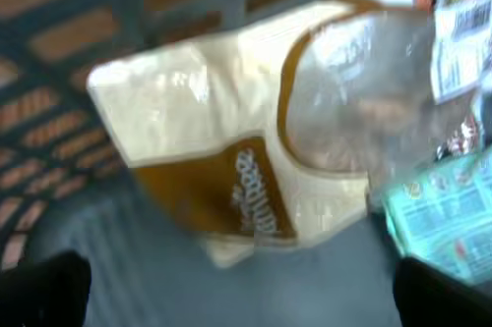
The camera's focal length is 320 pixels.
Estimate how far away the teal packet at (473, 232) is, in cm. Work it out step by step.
True size ≈ 7.7 cm
Edge pixels: (448, 159), (490, 278)
Size in pixels = √((490 − 448)² + (278 − 159)²) = 126 px
Depth = focal length × true size ÷ size in pixels = 320 × 7.7 ÷ 126 = 19.6 cm
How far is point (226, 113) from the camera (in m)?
0.131
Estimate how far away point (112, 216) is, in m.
0.222
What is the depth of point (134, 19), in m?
0.103
